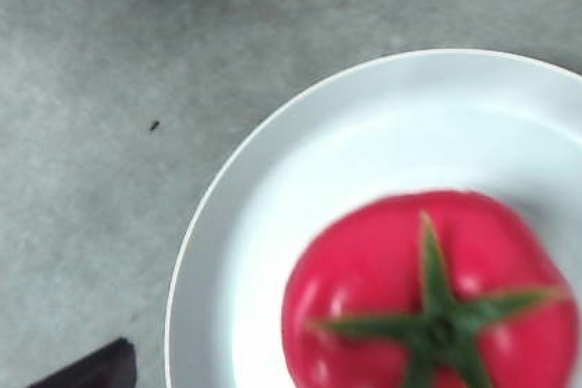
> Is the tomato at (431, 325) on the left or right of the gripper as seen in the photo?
right
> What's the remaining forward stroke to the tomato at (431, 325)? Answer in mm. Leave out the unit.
24
